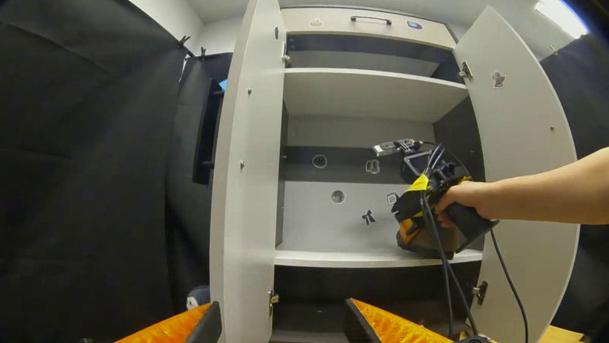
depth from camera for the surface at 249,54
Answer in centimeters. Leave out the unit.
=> 30.0
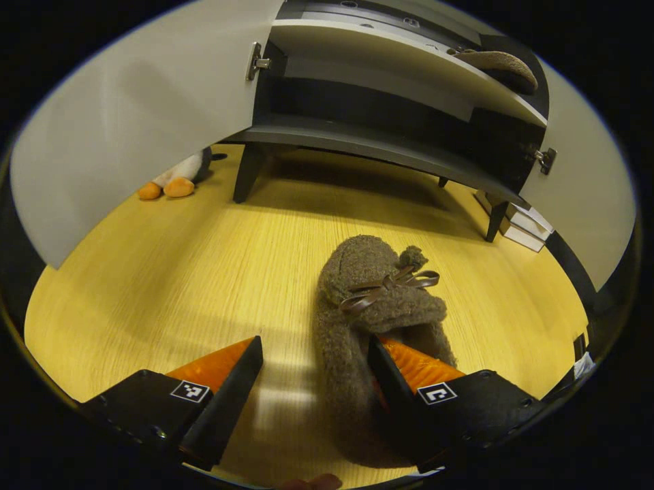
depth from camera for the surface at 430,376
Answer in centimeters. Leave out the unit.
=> 8.2
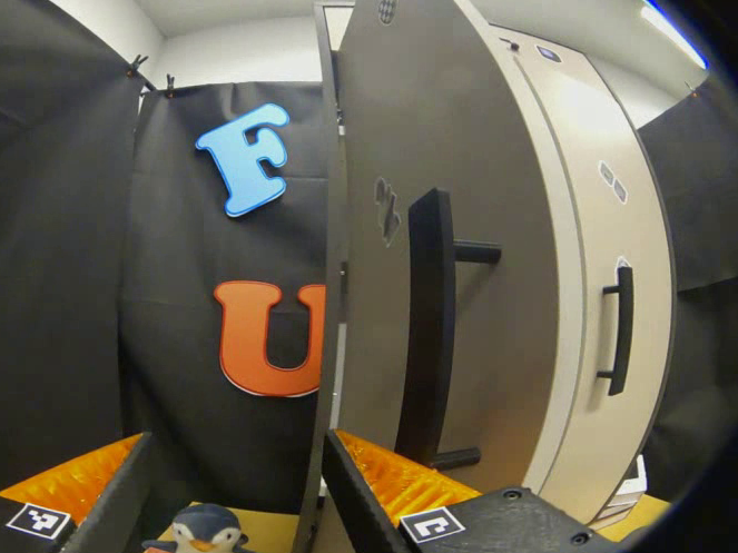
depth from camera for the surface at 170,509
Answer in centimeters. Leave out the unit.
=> 69.9
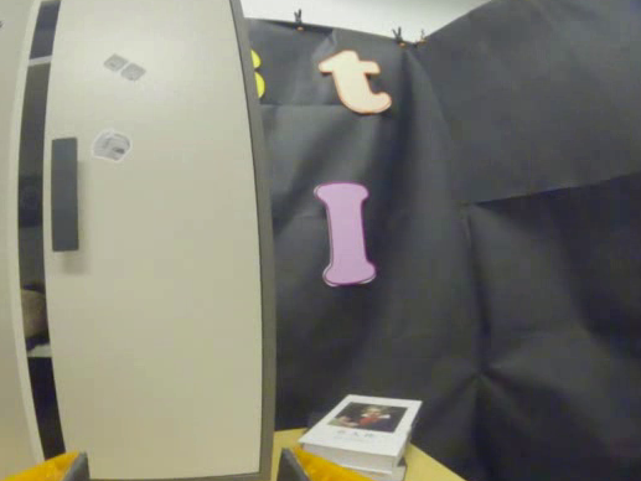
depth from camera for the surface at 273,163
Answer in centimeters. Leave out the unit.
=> 103.9
